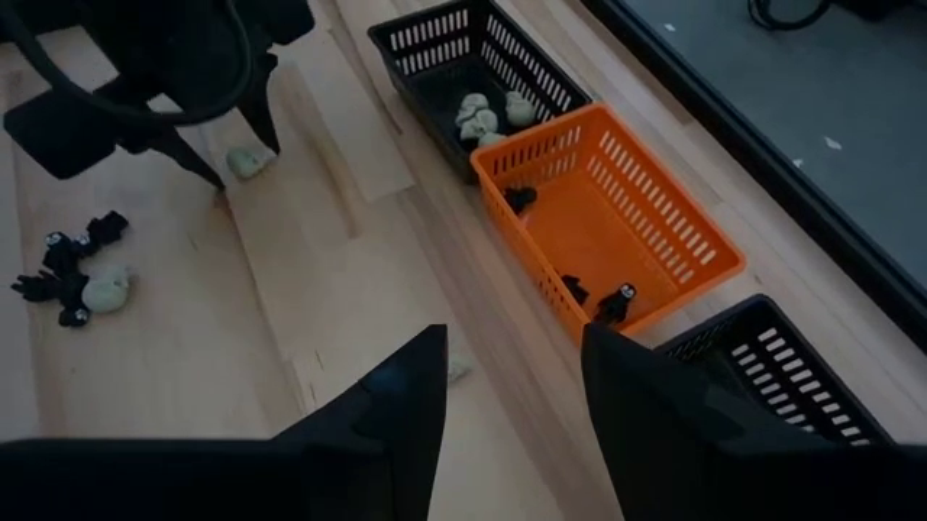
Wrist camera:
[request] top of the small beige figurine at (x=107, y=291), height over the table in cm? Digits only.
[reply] 1.5
